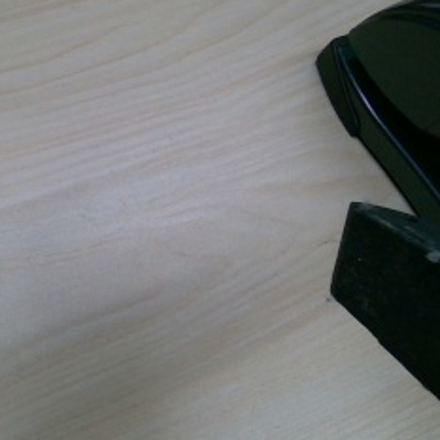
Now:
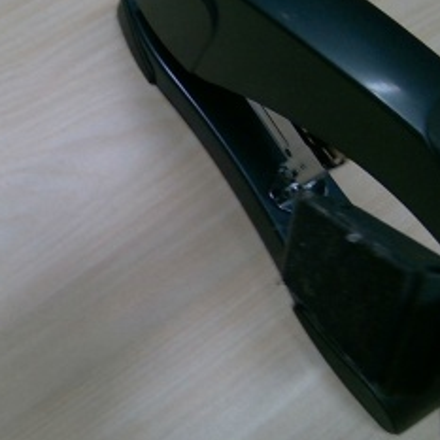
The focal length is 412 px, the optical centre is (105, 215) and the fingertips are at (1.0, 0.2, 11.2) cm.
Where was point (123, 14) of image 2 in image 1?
[329, 62]
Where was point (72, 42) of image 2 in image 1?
[269, 84]
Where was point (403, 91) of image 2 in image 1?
out of view
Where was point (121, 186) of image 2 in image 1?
[321, 239]
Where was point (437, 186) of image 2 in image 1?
out of view
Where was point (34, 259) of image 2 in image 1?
[226, 303]
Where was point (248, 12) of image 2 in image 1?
out of view
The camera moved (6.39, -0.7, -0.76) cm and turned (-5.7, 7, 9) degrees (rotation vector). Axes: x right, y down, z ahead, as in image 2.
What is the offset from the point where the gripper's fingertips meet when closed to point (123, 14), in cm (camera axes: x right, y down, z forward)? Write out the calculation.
In image 1: (329, 62)
Lens distortion: small
With the camera's turn undone = (329, 62) rotated by (5.7, -7, -9) degrees = (247, -6)
Disparity in x = 247 - 123 = 124 px
Pixels from centre = 247 - 105 = 142 px
Depth = (focal length * move right - pixels from centre * move ahead) / disparity = (412 * 6.39 - 142 * (-0.76)) / 124 = (2632.68 - (-107.92)) / 124 = 2740.6 / 124 = 22.1 cm
Right of the camera = (x - centre x) * depth / focal length = (123 - 105) * 22.1 / 412 = 1.0 cm
Down from the camera = (y - centre y) * depth / focal length = (14 - 215) * 22.1 / 412 = -10.8 cm
From the fingertips = (right, down, depth) - fingertips = (1.0, -10.8, 22.1) - (1.0, 0.2, 11.2) = (0.0, -11.0, 10.9) cm
Between the fingers? no
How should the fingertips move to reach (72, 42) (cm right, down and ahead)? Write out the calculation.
In image 1: (269, 84)
Lens distortion: small
With the camera's turn undone = (269, 84) rotated by (5.7, -7, -9) degrees = (193, 23)
Disparity in x = 193 - 72 = 121 px
Pixels from centre = 193 - 105 = 88 px
Depth = (focal length * move right - pixels from centre * move ahead) / disparity = (412 * 6.39 - 88 * (-0.76)) / 121 = (2632.68 - (-66.88)) / 121 = 2699.56 / 121 = 22.3 cm
Right of the camera = (x - centre x) * depth / focal length = (72 - 105) * 22.3 / 412 = -1.8 cm
Down from the camera = (y - centre y) * depth / focal length = (42 - 215) * 22.3 / 412 = -9.4 cm
From the fingertips = (right, down, depth) - fingertips = (-1.8, -9.4, 22.3) - (1.0, 0.2, 11.2) = (-2.8, -9.6, 11.1) cm
Between the fingers? no
